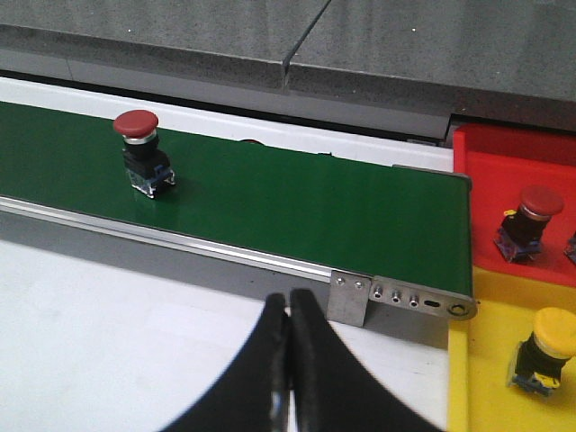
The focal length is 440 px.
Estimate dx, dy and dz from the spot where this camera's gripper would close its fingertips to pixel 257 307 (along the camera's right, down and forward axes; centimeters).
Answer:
(-2.9, 6.4, 30.1)

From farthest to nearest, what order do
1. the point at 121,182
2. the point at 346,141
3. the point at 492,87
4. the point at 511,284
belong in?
1. the point at 346,141
2. the point at 492,87
3. the point at 121,182
4. the point at 511,284

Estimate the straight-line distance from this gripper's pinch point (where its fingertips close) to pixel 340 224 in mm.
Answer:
286

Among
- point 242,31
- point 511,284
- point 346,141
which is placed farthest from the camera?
point 242,31

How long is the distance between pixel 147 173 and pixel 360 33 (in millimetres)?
418

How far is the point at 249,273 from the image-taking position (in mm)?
448

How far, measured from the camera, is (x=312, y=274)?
1.215 ft

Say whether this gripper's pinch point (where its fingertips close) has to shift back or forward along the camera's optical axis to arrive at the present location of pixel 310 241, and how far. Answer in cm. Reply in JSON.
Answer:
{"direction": "forward", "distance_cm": 26.7}

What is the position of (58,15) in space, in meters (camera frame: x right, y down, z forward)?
(-0.358, -0.300, 0.705)

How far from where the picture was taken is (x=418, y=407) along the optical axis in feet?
1.139

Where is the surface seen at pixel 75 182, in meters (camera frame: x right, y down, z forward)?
(-0.208, -0.023, 0.442)

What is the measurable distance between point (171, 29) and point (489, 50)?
457 millimetres

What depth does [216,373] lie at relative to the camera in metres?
0.370

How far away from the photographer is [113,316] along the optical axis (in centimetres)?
41.1

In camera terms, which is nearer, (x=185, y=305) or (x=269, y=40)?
(x=185, y=305)

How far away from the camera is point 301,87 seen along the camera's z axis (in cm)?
60.3

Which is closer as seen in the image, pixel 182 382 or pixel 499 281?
pixel 182 382

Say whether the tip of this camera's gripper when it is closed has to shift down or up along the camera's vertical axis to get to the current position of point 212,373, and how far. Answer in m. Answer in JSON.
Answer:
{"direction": "down", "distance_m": 0.108}

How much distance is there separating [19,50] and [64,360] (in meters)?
0.558

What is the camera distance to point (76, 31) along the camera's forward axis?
66.1 centimetres

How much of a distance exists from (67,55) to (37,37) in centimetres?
5.0

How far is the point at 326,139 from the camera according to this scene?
2.039 ft

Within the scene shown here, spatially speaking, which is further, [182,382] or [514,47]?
[514,47]

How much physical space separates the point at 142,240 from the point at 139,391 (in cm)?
12.6

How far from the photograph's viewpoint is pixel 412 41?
64.2 centimetres

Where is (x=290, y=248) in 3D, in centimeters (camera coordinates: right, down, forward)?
(0.4, 3.7, 37.6)

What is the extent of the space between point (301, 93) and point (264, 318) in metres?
0.560
